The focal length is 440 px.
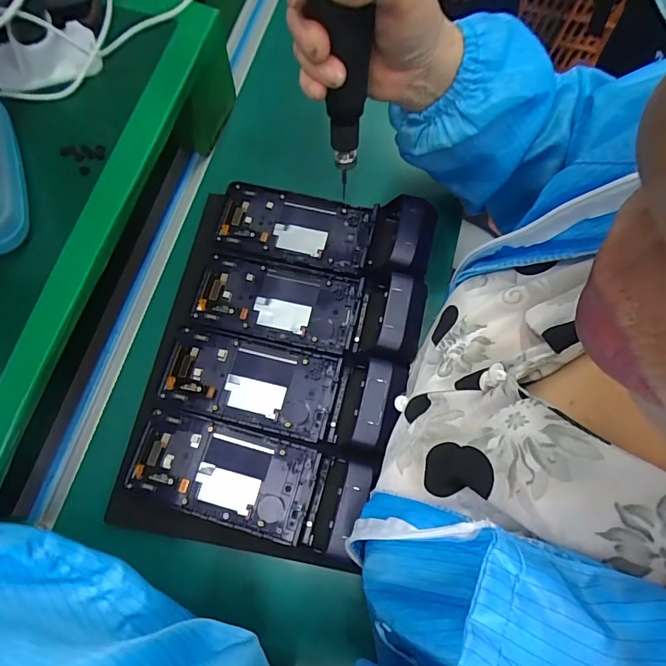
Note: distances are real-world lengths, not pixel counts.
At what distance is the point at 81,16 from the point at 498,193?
449 millimetres

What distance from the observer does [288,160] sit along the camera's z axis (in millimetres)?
541

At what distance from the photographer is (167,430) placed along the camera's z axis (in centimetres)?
40.0

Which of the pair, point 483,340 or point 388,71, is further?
point 388,71

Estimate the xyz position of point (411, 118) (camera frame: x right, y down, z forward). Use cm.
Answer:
(6.3, -17.2, 36.3)

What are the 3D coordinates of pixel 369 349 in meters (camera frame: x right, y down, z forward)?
(0.032, 0.015, 0.391)

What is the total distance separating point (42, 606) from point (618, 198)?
1.189ft

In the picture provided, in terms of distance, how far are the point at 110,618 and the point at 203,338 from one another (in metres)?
0.245

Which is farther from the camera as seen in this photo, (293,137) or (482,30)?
(293,137)

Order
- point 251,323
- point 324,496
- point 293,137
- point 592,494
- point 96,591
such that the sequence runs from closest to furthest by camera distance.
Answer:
1. point 592,494
2. point 96,591
3. point 324,496
4. point 251,323
5. point 293,137

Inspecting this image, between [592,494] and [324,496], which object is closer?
[592,494]

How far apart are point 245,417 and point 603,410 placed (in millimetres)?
292

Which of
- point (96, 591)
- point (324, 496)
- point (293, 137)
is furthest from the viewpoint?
point (293, 137)

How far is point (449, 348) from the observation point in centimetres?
31.0

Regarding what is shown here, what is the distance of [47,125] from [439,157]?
35.9cm

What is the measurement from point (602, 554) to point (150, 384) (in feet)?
1.224

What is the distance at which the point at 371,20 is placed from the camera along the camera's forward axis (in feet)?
0.922

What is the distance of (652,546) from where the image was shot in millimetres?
156

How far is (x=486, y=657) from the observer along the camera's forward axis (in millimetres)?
129

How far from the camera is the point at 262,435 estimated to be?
0.399m

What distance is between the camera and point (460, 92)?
33.5cm

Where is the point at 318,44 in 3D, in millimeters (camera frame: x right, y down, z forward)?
(-9, -185, 290)

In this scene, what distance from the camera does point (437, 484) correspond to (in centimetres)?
24.0
